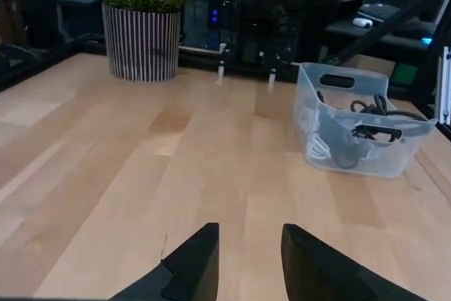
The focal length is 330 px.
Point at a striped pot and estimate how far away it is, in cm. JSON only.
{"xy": [141, 33], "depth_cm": 54.6}
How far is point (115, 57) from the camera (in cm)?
58.2
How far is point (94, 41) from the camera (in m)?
0.736
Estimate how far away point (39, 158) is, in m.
0.359
